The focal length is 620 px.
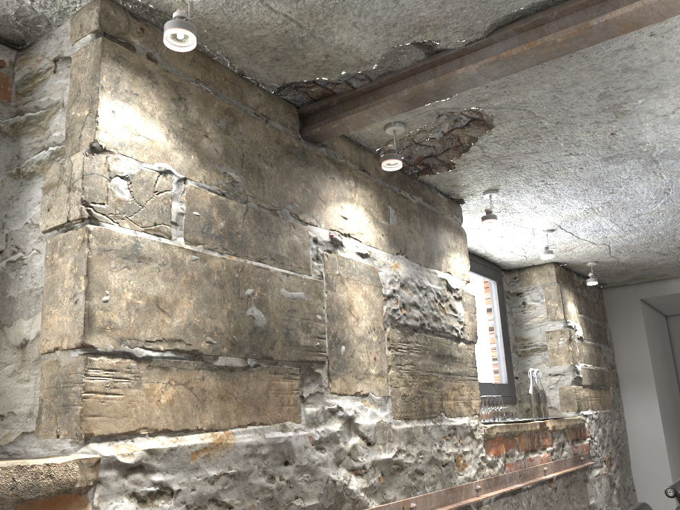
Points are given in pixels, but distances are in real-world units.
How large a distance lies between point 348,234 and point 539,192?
1.27 meters

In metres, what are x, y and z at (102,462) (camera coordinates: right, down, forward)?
(-0.48, 0.42, 1.26)

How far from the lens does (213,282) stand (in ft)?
5.32

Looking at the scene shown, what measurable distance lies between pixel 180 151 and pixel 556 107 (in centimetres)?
134

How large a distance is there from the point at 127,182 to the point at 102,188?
0.24 feet

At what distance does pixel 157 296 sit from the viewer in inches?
57.7

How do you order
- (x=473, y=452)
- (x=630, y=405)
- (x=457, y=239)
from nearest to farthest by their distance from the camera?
1. (x=473, y=452)
2. (x=457, y=239)
3. (x=630, y=405)

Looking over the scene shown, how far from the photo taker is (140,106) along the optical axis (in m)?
1.54

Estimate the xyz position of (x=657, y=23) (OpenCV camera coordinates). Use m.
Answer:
(0.89, -0.65, 1.74)

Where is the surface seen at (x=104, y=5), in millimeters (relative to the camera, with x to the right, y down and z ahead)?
(-570, -603, 1508)

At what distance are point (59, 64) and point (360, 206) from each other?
1.12m

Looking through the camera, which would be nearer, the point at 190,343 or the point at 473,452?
the point at 190,343

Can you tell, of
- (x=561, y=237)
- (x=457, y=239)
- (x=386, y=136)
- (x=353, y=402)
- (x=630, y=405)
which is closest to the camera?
(x=353, y=402)

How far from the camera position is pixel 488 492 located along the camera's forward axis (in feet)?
8.82

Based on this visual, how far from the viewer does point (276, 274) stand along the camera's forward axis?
1.84m

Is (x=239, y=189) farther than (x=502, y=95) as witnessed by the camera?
No

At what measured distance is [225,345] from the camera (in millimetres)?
1614

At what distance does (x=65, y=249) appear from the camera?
139 centimetres

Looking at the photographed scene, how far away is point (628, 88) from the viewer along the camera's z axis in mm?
2083

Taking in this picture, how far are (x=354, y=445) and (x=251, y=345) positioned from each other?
0.55m

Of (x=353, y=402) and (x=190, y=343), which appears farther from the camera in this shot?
(x=353, y=402)

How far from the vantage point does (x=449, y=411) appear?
2.60 metres

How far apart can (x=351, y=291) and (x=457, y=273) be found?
93 centimetres
